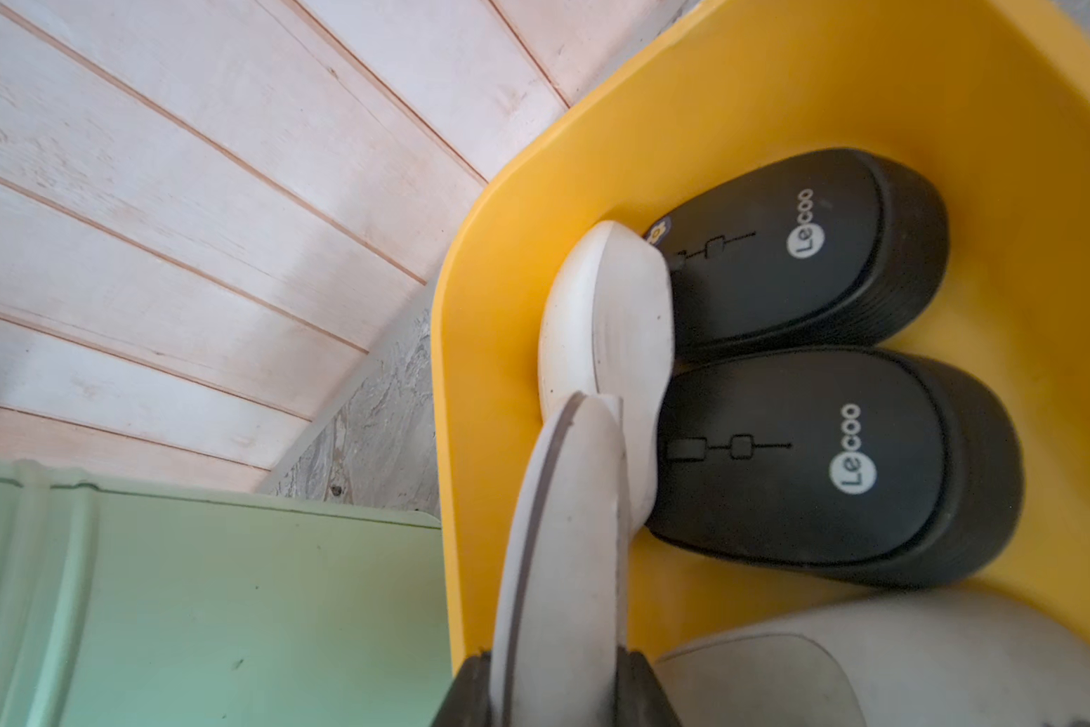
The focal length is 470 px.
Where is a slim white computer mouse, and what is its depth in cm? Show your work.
Location: (608, 306)
Endpoints: (538, 365), (667, 382)
Size in the image = sqrt((667 - 538)^2 + (382 - 365)^2) = 130 px
Real size: about 4.0 cm
Distance from the camera = focal length * real size / size in the image = 470 * 4.0 / 130 = 14.5 cm
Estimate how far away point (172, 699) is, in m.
0.12
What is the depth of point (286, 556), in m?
0.16
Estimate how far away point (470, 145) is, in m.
0.27
